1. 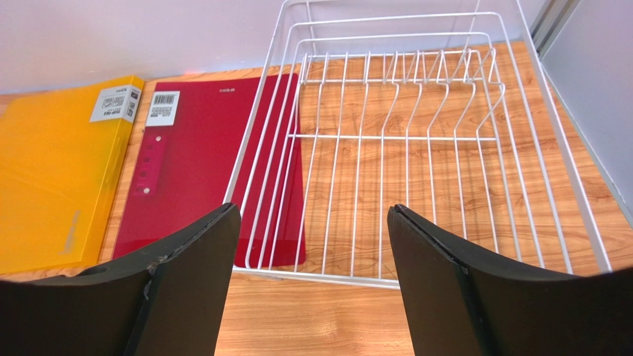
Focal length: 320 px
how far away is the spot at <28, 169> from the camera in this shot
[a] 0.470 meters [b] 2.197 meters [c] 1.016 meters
[a] 0.470 meters
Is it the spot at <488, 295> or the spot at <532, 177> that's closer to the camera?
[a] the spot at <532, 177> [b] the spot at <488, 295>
[b] the spot at <488, 295>
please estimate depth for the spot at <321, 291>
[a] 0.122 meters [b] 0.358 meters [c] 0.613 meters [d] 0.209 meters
[b] 0.358 meters
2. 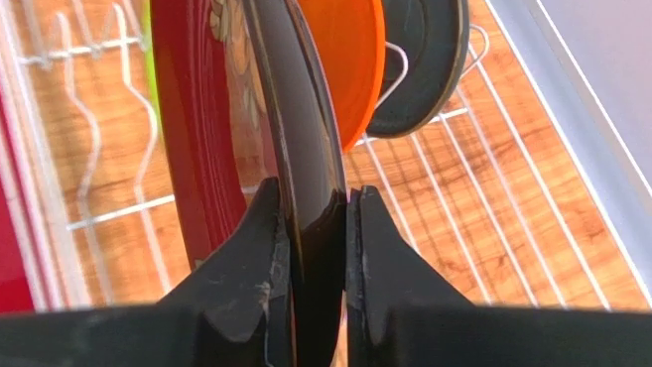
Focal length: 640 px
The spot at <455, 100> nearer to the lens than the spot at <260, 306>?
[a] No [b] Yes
[a] No
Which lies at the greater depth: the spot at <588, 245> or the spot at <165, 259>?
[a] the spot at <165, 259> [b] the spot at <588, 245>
[b] the spot at <588, 245>
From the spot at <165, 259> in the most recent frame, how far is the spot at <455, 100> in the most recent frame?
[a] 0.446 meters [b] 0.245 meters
[b] 0.245 meters
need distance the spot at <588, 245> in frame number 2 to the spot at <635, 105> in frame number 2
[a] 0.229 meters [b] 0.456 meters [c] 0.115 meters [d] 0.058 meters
[c] 0.115 meters
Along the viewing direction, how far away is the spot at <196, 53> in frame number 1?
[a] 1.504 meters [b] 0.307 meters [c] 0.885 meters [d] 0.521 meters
[d] 0.521 meters
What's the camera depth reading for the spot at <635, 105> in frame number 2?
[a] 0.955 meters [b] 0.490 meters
[b] 0.490 meters
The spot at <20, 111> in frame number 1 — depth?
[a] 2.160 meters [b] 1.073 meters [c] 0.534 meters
[c] 0.534 meters
